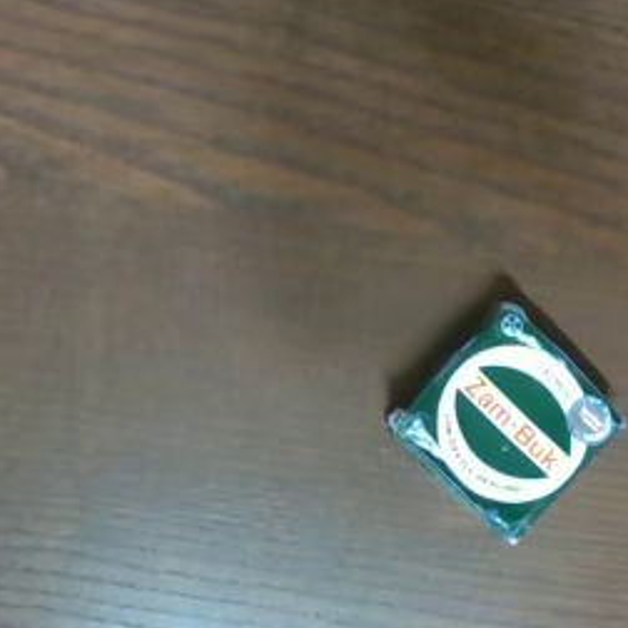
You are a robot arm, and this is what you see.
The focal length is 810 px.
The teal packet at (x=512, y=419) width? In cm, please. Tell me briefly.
Maybe 6.2 cm.

